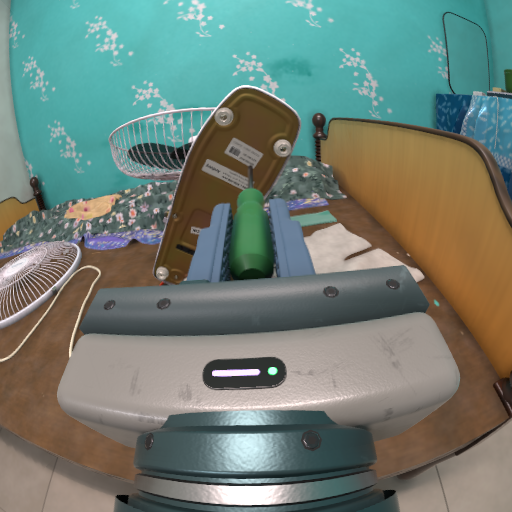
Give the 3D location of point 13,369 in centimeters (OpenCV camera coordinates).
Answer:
(-46.6, 21.8, 29.3)

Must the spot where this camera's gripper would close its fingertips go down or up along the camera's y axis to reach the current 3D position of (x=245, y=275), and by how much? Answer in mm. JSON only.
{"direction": "down", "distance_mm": 35}

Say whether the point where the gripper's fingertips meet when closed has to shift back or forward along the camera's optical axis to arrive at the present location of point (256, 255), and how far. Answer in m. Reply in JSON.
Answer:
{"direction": "back", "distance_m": 0.048}

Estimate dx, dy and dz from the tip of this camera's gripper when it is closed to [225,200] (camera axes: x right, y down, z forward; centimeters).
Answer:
(-4.1, -5.4, 20.1)

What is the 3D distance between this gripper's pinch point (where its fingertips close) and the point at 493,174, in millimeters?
341

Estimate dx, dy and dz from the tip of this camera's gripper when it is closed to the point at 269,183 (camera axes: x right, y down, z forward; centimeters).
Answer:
(2.2, -7.6, 18.7)

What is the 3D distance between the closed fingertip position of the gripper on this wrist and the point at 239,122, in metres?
0.194

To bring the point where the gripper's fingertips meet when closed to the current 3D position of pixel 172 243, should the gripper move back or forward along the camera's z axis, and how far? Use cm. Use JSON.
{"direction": "forward", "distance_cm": 24.5}

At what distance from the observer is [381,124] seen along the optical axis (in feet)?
1.737

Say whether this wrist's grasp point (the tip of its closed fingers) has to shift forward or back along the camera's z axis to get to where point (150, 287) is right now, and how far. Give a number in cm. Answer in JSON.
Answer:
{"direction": "back", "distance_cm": 8.2}

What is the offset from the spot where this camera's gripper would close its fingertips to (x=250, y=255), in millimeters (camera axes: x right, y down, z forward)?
(1, 26, -49)

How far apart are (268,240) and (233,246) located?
0.019 meters

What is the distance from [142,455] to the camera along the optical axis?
3.7cm

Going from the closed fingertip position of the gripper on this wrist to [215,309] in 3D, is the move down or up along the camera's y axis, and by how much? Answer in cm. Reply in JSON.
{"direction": "down", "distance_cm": 4.2}

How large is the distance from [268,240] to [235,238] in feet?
0.056

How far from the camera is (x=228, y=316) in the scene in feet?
0.223

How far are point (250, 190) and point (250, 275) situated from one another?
7.9 cm

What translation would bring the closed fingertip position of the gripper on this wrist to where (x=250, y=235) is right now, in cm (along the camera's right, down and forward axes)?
(0.0, 1.6, -3.6)

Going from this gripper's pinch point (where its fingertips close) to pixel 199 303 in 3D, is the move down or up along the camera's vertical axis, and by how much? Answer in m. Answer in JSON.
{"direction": "down", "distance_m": 0.041}

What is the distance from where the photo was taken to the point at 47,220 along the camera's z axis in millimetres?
906
